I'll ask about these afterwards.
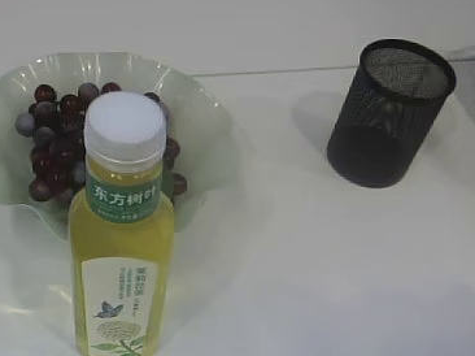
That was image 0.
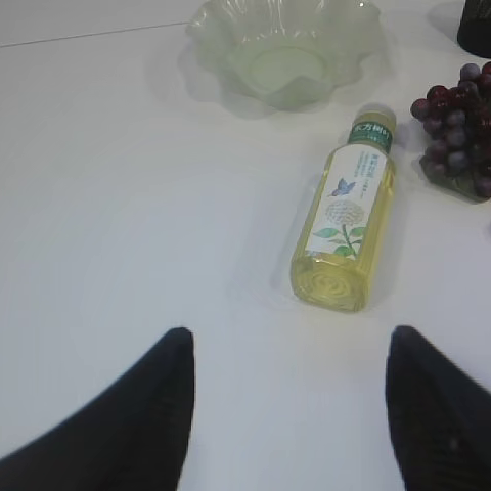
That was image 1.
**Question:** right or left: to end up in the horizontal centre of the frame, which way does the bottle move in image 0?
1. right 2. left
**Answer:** 1.

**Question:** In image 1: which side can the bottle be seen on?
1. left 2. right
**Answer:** 2.

